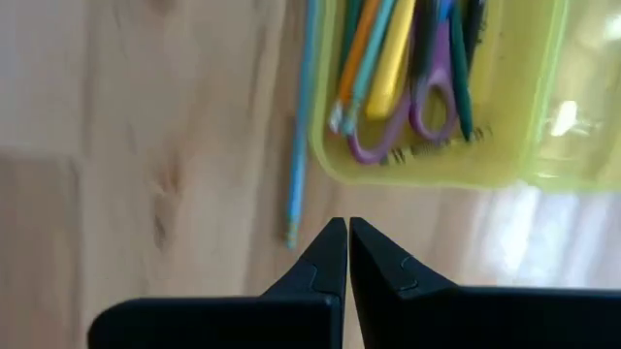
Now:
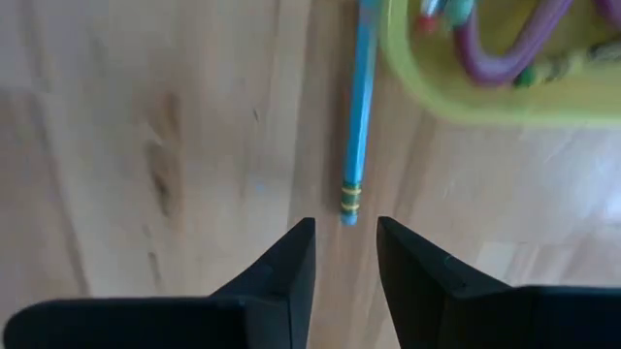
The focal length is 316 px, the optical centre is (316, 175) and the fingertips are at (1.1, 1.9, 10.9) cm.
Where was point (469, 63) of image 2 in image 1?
[354, 152]
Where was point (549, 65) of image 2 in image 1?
[394, 154]
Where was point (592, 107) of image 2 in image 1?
[420, 176]
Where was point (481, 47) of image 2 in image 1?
[361, 144]
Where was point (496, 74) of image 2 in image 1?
[369, 158]
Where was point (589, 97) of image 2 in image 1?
[418, 171]
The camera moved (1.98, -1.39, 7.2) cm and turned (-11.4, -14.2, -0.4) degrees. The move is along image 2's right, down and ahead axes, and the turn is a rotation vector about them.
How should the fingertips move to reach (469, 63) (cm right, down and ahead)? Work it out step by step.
Match in image 1: (354, 152)
Lens distortion: small
Without the rotation = (354, 152) rotated by (11.4, 14.2, 0.4) degrees = (441, 84)
Parallax in x = 441 - 469 = -28 px
Pixels from centre = 441 - 316 = 125 px
Depth = (focal length · move right - pixels from centre · move ahead) / parallax = (316 · 1.98 - 125 · 7.2) / (-28) = (625.68 - 900) / (-28) = -274.32 / (-28) = 9.8 cm
Right of the camera = (x - centre x) · depth / focal length = (469 - 316) · 9.8 / 316 = 4.7 cm
Down from the camera = (y - centre y) · depth / focal length = (63 - 175) · 9.8 / 316 = -3.5 cm
From the fingertips = (right, down, depth) - fingertips = (4.7, -3.5, 9.8) - (1.1, 1.9, 10.9) = (3.6, -5.4, -1.1) cm
Is that point where the fingertips would close? no
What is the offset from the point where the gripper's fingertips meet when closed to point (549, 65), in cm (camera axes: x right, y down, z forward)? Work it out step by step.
Match in image 1: (394, 154)
Lens distortion: small
Without the rotation = (394, 154) rotated by (11.4, 14.2, 0.4) degrees = (490, 84)
Parallax in x = 490 - 549 = -59 px
Pixels from centre = 490 - 316 = 174 px
Depth = (focal length · move right - pixels from centre · move ahead) / parallax = (316 · 1.98 - 174 · 7.2) / (-59) = (625.68 - 1252.8) / (-59) = -627.12 / (-59) = 10.6 cm
Right of the camera = (x - centre x) · depth / focal length = (549 - 316) · 10.6 / 316 = 7.8 cm
Down from the camera = (y - centre y) · depth / focal length = (65 - 175) · 10.6 / 316 = -3.7 cm
From the fingertips = (right, down, depth) - fingertips = (7.8, -3.7, 10.6) - (1.1, 1.9, 10.9) = (6.7, -5.6, -0.3) cm
Is that point where the fingertips would close? no
